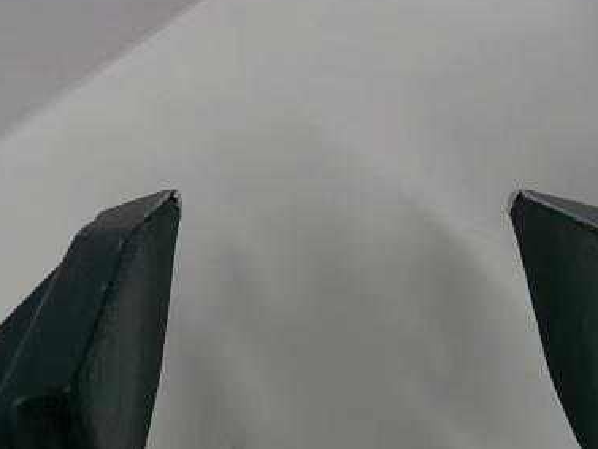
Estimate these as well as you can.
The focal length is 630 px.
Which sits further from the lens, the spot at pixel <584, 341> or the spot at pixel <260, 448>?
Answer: spot at pixel <260, 448>
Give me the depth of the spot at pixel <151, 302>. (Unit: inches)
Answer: 3.2
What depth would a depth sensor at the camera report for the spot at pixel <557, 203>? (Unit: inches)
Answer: 3.6
